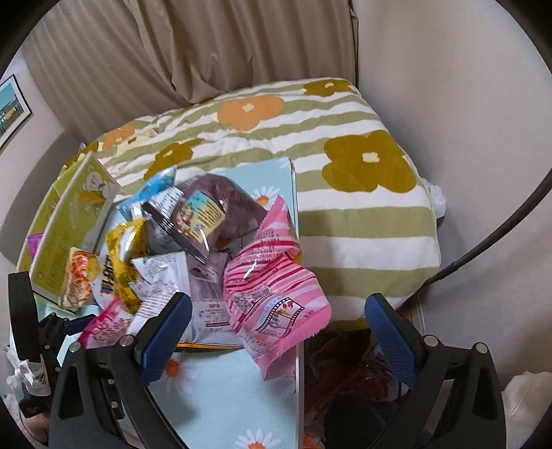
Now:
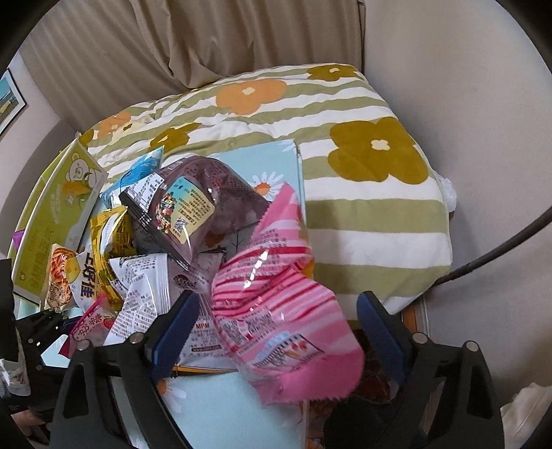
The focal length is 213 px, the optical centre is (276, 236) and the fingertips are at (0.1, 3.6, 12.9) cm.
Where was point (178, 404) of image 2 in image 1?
[189, 384]
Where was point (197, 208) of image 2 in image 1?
[211, 215]
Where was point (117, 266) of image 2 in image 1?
[140, 264]
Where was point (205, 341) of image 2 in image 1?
[216, 318]
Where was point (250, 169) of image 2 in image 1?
[252, 183]
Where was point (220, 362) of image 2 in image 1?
[228, 337]
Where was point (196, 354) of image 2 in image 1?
[209, 329]
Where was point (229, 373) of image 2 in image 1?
[236, 351]
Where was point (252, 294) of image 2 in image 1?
[256, 275]
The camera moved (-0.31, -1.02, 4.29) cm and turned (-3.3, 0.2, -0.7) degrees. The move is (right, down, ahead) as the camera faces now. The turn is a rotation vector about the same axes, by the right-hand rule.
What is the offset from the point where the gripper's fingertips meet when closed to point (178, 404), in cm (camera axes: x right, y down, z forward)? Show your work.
Same point in image 1: (189, 384)
Lens distortion: too large to triangulate
Depth ~ 13.3 cm
Right of the camera ~ -9.0 cm
Down from the camera ~ 15.4 cm
From the fingertips = (right, down, depth) - fingertips = (-9.0, 15.4, 13.3) - (0.1, 3.6, 12.9) = (-9.1, 11.8, 0.4) cm
If I closed now, would that point be between the fingertips? no
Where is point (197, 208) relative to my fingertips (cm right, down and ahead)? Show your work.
Same point in image 1: (211, 215)
Lens distortion: too large to triangulate
Depth ~ 14.1 cm
Right of the camera ~ -5.6 cm
Down from the camera ~ -1.9 cm
From the fingertips = (right, down, depth) - fingertips = (-5.6, -1.9, 14.1) - (0.1, 3.6, 12.9) = (-5.7, -5.5, 1.2) cm
If I closed now, would that point be between the fingertips? no
